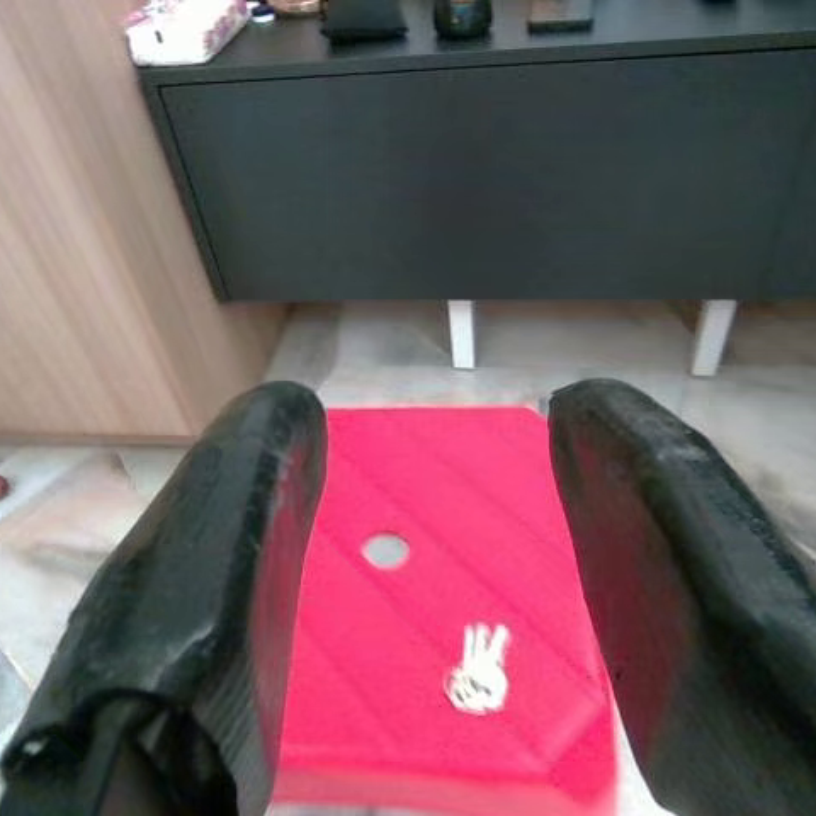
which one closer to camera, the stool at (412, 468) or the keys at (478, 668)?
Closer: the keys

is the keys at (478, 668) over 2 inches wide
Nope

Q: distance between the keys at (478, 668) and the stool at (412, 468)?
It comes to 6.2 inches.

